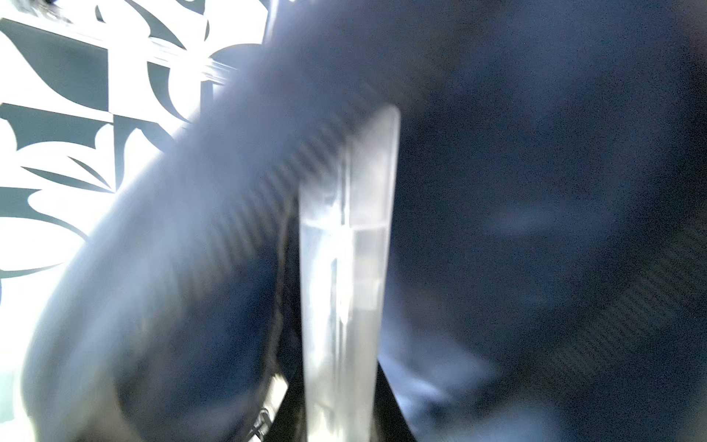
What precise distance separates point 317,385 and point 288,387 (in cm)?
1.3

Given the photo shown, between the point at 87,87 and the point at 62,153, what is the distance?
14.0 centimetres

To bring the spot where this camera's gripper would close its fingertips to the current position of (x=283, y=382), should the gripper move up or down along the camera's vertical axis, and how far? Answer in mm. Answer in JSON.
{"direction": "down", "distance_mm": 23}

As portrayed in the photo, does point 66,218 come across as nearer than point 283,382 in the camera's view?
No

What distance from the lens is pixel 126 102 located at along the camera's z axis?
0.564 m

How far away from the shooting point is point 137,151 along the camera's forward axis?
58.4 centimetres

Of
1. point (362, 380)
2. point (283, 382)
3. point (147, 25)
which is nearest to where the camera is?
point (362, 380)

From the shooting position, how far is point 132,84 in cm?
56.6

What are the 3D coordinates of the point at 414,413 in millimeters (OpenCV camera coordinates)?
(45, 107, 147)

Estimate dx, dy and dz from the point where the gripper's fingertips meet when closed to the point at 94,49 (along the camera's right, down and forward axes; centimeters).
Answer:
(-51.4, -39.3, 42.7)

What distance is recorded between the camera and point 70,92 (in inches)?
20.05

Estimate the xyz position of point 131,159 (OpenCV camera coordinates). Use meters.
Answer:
(-0.485, -0.138, 0.578)

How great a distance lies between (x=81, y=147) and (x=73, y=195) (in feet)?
0.320

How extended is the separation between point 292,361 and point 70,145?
707mm

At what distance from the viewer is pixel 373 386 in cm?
7.2

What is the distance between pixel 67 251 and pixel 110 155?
21.3 cm

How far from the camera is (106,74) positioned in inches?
21.20

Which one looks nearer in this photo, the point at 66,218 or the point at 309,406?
the point at 309,406

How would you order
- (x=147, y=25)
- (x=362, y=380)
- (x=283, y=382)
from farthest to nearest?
(x=147, y=25) > (x=283, y=382) > (x=362, y=380)

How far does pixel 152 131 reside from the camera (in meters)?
0.596

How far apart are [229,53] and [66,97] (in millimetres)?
339

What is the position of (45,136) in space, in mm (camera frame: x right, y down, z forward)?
(-589, -161, 495)

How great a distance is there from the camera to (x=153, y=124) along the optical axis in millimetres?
597

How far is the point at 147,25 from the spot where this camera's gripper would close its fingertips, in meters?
0.732

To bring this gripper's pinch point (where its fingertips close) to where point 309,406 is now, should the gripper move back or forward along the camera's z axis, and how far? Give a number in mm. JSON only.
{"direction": "back", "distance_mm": 24}

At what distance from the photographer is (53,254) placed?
1.700 feet
